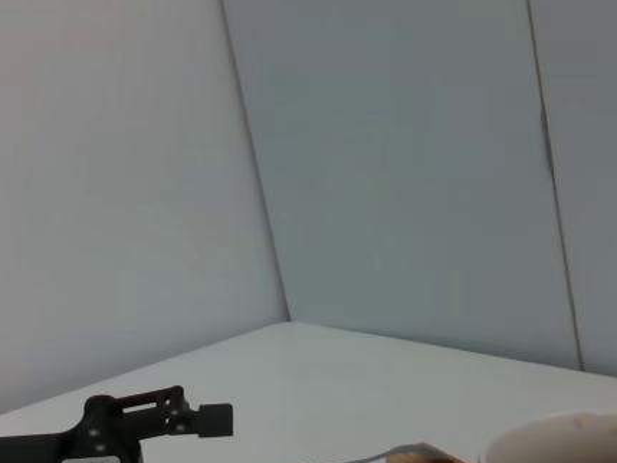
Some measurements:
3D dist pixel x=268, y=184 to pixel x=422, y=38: 31 centimetres
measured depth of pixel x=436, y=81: 73 centimetres
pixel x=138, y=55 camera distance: 93 centimetres
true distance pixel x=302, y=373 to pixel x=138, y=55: 39 centimetres
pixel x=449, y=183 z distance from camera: 74 centimetres
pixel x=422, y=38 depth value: 73 centimetres
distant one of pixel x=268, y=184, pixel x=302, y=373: pixel x=268, y=184
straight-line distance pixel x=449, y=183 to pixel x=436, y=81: 9 centimetres
